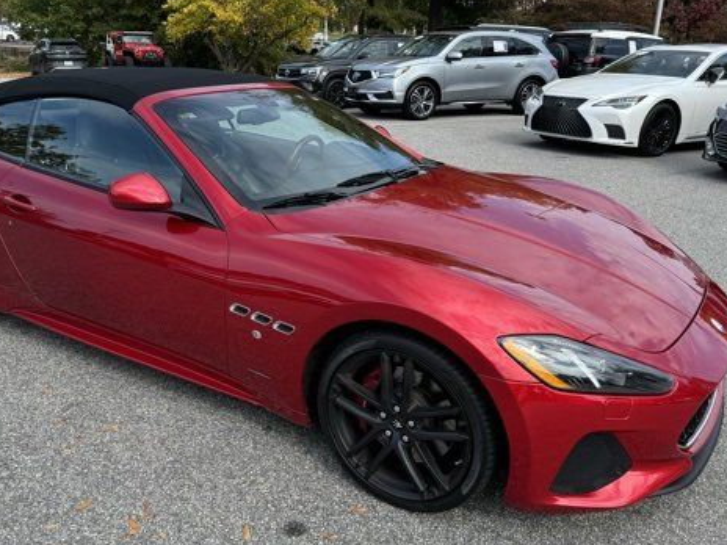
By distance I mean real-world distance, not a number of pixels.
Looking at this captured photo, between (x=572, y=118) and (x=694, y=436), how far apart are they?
846 centimetres

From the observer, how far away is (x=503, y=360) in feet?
7.41

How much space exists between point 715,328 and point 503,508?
3.26ft

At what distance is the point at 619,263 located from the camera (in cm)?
289

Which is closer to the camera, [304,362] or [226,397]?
[304,362]

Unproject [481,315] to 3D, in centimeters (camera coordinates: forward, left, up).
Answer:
(234, -37, -14)

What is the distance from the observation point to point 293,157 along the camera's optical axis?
3307 millimetres

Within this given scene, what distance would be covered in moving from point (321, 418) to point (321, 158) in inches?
50.2

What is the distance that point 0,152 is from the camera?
11.8 feet

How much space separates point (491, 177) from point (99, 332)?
2089mm

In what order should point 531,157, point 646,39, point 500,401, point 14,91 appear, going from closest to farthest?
point 500,401 < point 14,91 < point 531,157 < point 646,39

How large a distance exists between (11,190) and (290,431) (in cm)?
175

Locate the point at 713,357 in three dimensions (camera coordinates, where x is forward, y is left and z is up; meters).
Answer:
(2.55, -1.17, -0.29)

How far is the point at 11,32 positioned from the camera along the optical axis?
7408cm

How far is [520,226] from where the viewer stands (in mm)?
3042

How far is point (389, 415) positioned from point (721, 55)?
10341 millimetres

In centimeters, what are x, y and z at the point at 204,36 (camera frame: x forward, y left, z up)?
(2709, 582, 861)

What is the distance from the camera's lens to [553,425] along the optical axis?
2.25 meters

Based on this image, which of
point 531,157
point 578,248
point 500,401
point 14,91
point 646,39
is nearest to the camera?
point 500,401

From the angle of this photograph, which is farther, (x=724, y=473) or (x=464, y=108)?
(x=464, y=108)

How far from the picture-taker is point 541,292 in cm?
251

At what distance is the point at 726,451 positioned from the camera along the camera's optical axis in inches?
122

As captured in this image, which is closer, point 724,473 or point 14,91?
point 724,473
